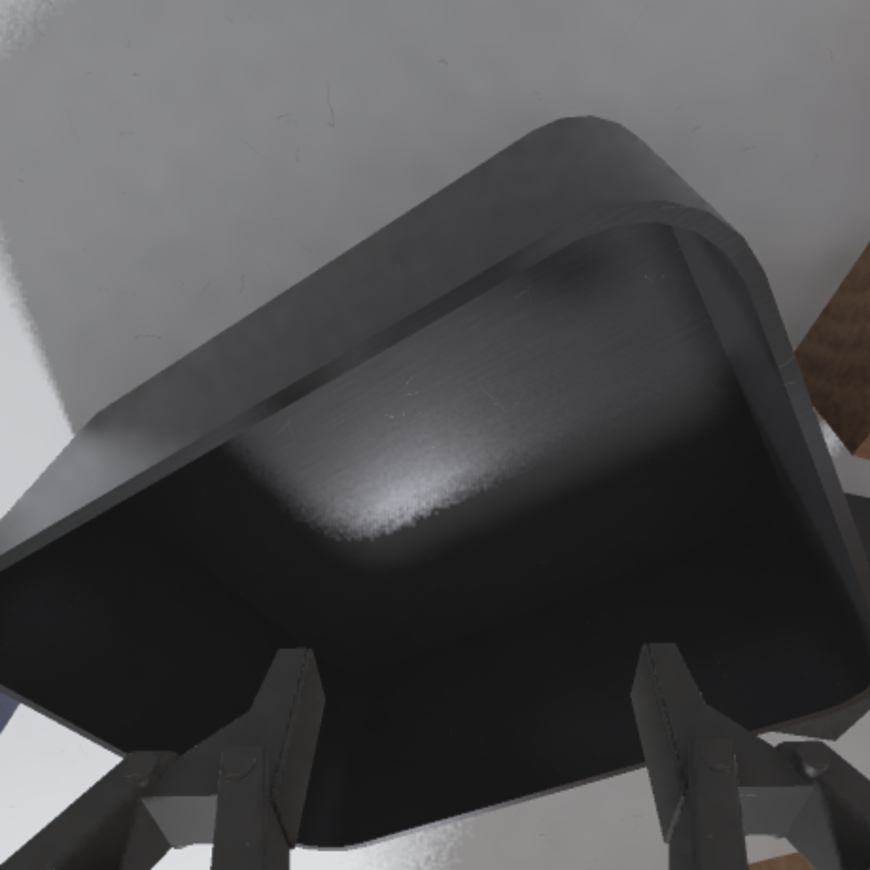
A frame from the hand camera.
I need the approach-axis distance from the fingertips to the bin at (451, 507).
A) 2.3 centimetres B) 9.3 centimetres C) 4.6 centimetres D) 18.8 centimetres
B
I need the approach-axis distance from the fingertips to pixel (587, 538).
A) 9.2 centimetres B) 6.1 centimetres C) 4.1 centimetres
A
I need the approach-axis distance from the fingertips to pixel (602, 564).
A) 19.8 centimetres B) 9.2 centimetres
B
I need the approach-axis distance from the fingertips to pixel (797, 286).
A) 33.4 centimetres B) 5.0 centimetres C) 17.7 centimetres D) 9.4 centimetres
D
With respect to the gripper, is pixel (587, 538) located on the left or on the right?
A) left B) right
B
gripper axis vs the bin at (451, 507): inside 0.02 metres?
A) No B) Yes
A
